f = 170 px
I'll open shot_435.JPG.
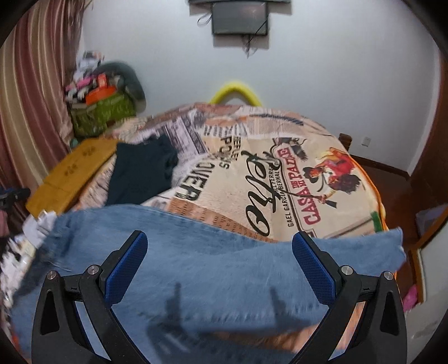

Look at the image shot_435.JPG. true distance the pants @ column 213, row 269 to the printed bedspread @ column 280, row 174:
30.0 centimeters
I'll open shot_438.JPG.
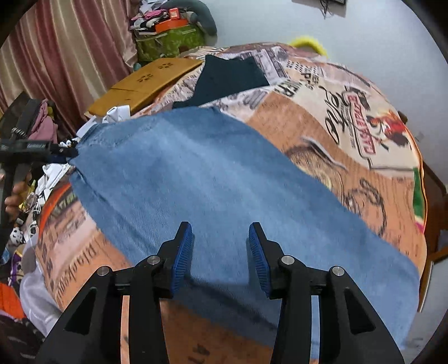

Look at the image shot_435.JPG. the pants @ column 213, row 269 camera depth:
20.1 centimeters
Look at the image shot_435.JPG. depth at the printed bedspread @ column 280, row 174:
41.5 centimeters
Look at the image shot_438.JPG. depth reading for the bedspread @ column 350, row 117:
34.5 centimeters
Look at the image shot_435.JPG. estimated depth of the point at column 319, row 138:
48.0 centimeters
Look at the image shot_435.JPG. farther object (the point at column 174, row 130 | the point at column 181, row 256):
The point at column 174, row 130
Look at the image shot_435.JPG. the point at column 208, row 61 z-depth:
110.3 centimeters
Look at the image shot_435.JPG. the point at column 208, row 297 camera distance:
16.9 centimeters
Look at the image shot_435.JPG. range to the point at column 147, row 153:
48.3 centimeters
